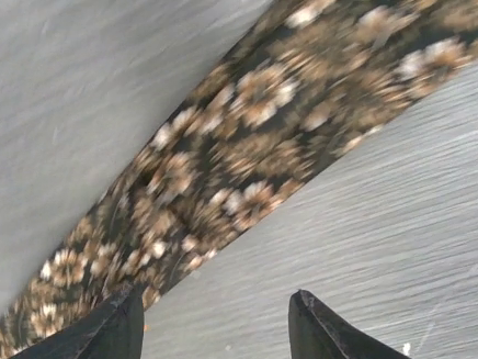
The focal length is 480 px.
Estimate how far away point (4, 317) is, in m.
0.29
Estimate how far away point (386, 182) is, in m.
0.22
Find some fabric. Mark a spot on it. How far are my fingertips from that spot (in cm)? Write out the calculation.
Where the fingertips would meet: pixel (214, 300), depth: about 14.9 cm
Fabric: pixel (361, 40), depth: about 19.2 cm
Ahead = object depth - fingertip depth = 19.2 - 14.9 = 4.3 cm
Right of the fingertips: about 5.9 cm
Down from the fingertips: about -10.1 cm
Straight-line distance = sqrt(ahead^2 + right^2 + down^2) = sqrt(4.3^2 + 5.9^2 + (-10.1)^2) = 12.5 cm
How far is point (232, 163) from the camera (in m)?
0.22
